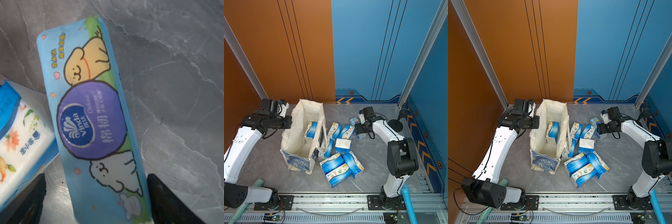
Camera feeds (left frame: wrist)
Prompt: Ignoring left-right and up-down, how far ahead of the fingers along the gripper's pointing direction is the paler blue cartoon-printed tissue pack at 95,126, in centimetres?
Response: 0.8 centimetres

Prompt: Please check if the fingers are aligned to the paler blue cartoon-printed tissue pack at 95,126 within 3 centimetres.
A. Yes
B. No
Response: B

